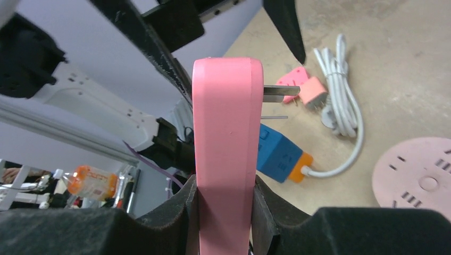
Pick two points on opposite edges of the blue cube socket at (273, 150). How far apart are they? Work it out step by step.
Real size ≈ 5.7 cm
Edge pixels: (261, 171), (283, 135)
Size in the image = √((283 - 261)² + (171 - 135)²) = 42 px
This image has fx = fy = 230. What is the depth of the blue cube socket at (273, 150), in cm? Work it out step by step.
Depth = focal length × real size / size in the image = 230 × 5.7 / 42 = 31.2 cm
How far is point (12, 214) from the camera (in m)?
0.03
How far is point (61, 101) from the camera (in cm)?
35.6
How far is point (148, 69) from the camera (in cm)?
70.2
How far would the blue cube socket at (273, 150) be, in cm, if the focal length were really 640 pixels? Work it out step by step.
Depth = focal length × real size / size in the image = 640 × 5.7 / 42 = 86.9 cm
